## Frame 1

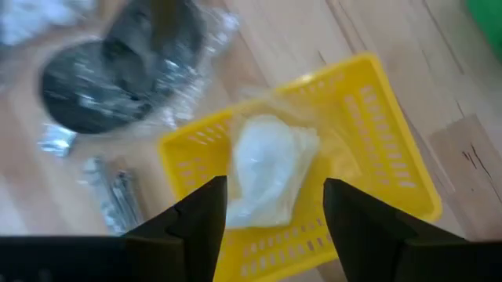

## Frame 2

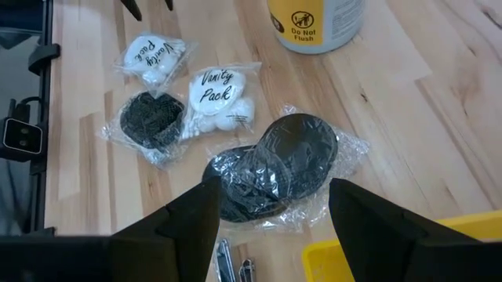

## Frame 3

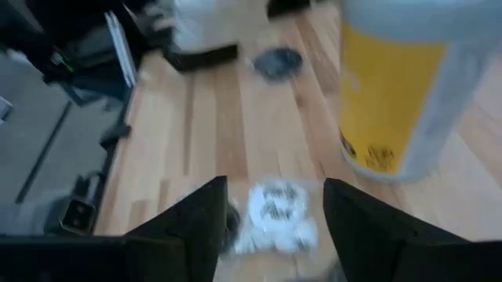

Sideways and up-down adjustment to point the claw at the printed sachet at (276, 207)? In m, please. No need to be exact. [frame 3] right 0.02, then down 0.11
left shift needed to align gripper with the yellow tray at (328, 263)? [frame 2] no
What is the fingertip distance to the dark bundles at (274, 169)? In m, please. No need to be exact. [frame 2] 0.14
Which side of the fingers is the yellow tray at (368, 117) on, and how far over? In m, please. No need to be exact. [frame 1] right 0.07
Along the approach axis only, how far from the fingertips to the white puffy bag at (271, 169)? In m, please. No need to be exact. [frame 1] 0.04
